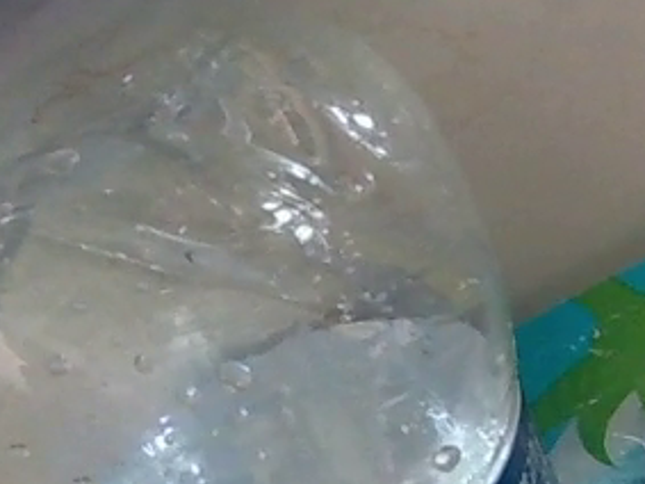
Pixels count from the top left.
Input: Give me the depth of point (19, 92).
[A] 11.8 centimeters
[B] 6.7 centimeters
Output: A
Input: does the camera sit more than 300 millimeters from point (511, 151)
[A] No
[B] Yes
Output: A
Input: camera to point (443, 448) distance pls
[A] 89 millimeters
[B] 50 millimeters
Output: A
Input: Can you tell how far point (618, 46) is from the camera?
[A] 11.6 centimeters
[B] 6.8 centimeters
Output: A
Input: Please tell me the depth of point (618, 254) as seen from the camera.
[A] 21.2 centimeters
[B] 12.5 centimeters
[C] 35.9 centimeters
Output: B
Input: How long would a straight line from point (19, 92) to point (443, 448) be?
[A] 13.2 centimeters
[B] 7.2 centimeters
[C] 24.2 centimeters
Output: B
